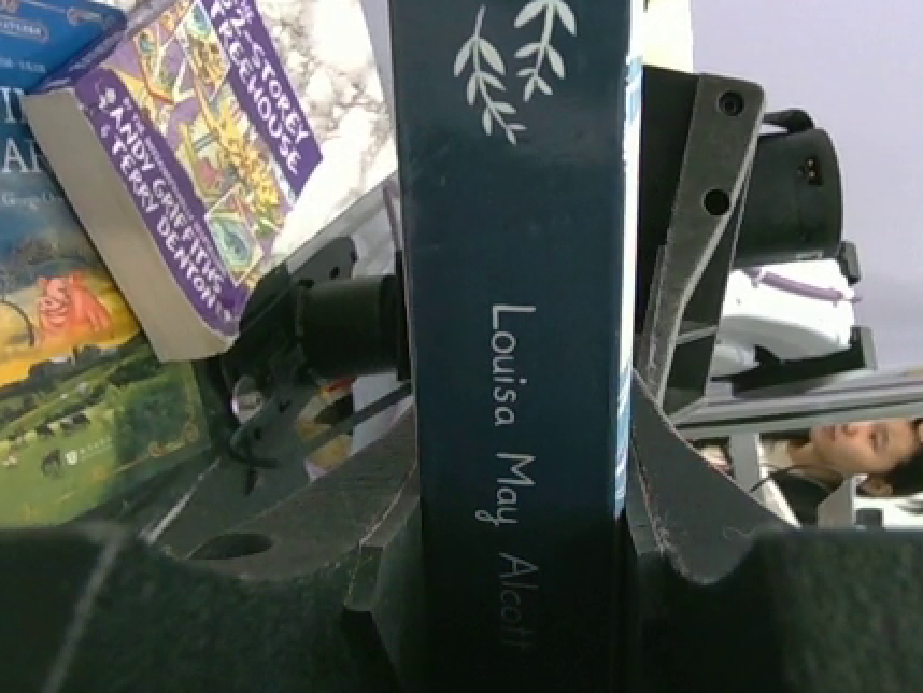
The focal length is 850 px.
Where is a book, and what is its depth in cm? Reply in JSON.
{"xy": [173, 132], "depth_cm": 37.7}
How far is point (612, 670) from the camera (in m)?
0.094
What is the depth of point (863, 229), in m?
0.781
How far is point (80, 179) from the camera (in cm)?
32.9
